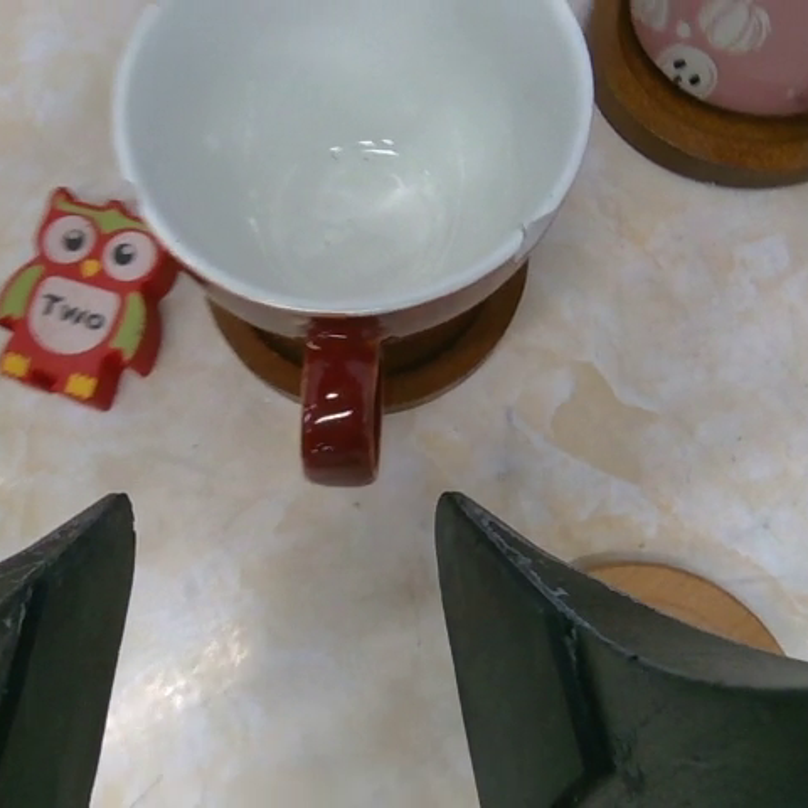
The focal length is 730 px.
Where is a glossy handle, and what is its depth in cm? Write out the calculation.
Pixel: (342, 413)
Edge pixels: (341, 320), (341, 485)
Apparent size = 485 - 320 = 165 px
True size ≈ 3.7 cm
Depth = focal length · true size / apparent size = 730 · 3.7 / 165 = 16.4 cm
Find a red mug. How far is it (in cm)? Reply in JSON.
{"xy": [350, 135], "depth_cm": 23.6}
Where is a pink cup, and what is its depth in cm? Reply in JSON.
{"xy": [768, 58], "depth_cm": 20.9}
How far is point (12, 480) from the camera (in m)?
0.251
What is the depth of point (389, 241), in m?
0.234
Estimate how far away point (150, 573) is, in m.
0.239
